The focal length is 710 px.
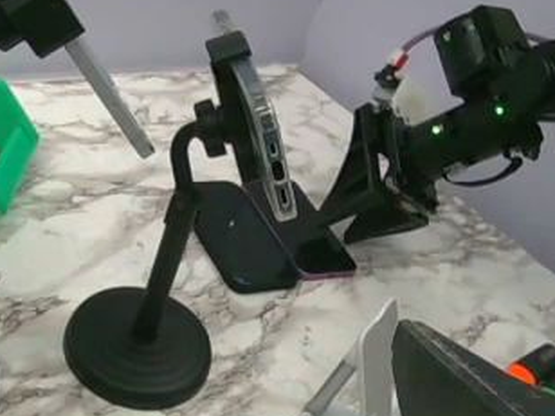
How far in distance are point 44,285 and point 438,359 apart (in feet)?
1.563

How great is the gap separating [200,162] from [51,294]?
11.10 inches

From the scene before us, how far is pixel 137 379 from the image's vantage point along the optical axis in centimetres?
48.6

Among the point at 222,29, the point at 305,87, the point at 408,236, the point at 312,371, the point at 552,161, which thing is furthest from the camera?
the point at 305,87

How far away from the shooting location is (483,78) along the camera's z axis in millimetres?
628

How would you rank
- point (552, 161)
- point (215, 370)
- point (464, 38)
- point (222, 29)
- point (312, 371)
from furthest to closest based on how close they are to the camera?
point (552, 161) > point (464, 38) > point (312, 371) > point (215, 370) > point (222, 29)

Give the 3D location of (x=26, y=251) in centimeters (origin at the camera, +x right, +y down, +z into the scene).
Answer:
(-20.9, 3.6, 57.2)

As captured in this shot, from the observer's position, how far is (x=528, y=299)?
2.568 ft

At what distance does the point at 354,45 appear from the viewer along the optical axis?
104.0 cm

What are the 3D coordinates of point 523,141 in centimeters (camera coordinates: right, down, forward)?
(20.9, -5.6, 62.7)

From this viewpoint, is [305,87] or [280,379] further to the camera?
[305,87]

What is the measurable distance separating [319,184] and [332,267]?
0.539 feet

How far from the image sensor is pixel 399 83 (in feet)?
2.388

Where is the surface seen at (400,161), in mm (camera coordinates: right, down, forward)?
(112, -42, 667)

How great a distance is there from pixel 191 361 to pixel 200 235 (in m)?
0.165

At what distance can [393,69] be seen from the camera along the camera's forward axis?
0.737 m

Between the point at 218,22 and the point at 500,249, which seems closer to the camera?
the point at 218,22

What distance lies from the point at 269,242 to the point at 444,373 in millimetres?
563

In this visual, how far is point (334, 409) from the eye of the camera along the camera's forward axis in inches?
21.38

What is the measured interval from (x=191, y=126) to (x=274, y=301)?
249mm

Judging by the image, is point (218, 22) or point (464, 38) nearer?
point (218, 22)

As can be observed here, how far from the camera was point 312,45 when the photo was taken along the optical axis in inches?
43.32

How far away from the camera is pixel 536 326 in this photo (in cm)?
74.5
